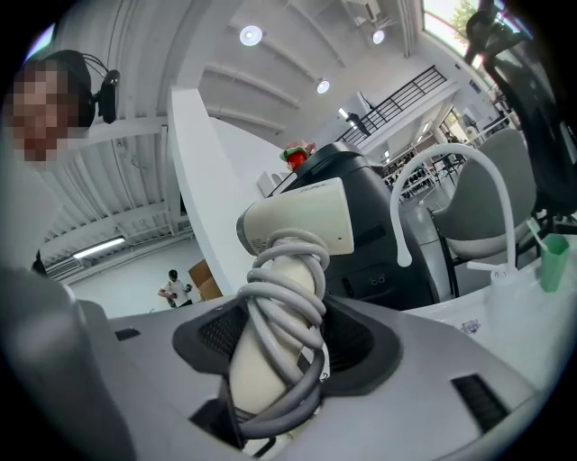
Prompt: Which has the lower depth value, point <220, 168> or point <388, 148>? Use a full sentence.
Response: Comparing point <220, 168> with point <388, 148>, the nearer to the camera is point <220, 168>.

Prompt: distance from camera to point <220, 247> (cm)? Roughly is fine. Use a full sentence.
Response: The range from the camera to point <220, 247> is 47 cm.

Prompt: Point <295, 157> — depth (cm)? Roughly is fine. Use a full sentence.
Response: Point <295, 157> has a depth from the camera of 47 cm.

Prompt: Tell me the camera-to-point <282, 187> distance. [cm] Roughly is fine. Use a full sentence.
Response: The distance between the lens and point <282, 187> is 49 cm.

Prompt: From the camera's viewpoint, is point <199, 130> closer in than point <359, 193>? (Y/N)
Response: N

